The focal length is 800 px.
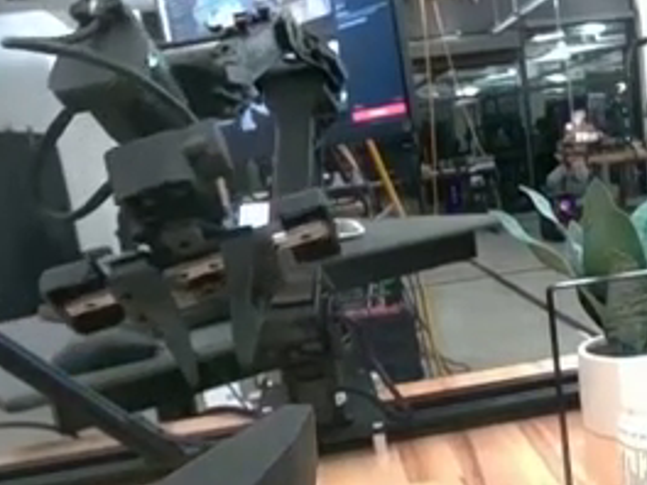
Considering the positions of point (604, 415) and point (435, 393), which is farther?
point (435, 393)

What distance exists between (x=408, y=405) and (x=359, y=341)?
80 millimetres

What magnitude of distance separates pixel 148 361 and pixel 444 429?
38.9 cm

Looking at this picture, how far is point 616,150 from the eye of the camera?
194.38 inches

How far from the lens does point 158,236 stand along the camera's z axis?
1.637 feet

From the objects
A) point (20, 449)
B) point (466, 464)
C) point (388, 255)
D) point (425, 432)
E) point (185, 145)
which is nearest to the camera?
point (185, 145)

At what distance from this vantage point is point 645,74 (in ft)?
16.061

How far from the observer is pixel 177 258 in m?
0.503

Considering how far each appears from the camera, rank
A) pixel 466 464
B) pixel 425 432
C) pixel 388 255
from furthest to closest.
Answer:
pixel 388 255
pixel 425 432
pixel 466 464

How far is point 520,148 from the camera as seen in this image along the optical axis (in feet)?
16.493

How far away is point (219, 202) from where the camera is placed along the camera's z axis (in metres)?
0.498

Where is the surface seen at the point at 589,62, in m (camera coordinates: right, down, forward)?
(1.718, -1.157, 4.967)

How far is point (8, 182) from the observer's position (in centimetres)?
479.0

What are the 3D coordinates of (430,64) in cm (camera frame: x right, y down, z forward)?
(70.0, -112.5, 507.1)

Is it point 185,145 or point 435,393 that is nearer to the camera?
point 185,145

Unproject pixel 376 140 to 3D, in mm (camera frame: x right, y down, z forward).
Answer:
(84, -149, 1187)

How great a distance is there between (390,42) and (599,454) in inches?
27.10

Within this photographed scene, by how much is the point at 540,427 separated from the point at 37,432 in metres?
0.534

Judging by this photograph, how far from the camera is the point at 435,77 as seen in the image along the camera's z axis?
199.62 inches

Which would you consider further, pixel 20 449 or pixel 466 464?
pixel 20 449

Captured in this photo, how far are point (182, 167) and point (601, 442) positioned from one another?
42.3 centimetres

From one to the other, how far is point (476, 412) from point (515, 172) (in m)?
4.477

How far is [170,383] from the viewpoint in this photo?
955 mm
